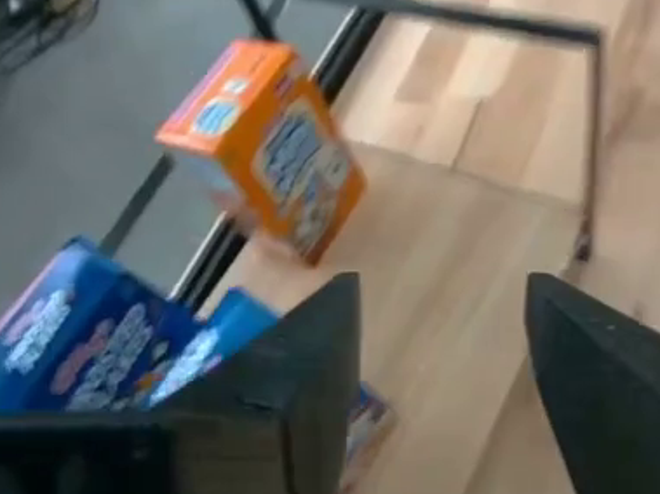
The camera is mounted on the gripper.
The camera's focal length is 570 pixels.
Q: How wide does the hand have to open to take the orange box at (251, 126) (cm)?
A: 8.0
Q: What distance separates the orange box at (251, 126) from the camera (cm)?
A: 27.3
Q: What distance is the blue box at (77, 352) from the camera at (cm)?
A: 22.7
